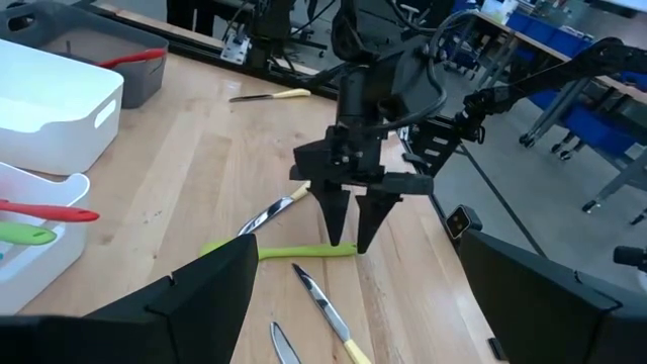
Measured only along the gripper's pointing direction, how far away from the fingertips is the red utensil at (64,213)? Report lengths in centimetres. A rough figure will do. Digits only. 10
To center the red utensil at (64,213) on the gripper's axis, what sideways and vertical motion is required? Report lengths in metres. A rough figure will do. left by 0.19 and down by 0.04
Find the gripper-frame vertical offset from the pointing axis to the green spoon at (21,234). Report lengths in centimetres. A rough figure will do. down by 4
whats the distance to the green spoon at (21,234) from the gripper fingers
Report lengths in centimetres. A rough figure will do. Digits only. 22
